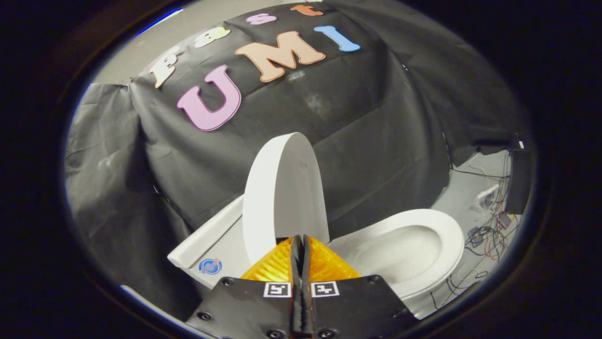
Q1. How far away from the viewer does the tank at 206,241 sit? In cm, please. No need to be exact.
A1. about 23 cm

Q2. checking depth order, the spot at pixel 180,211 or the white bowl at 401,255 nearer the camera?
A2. the white bowl at 401,255

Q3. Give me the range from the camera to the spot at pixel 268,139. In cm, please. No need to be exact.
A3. about 61 cm

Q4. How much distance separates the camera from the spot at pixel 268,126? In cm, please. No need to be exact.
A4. about 60 cm

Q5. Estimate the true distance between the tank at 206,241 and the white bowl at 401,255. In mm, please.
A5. about 450 mm

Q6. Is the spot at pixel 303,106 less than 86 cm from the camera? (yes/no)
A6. yes

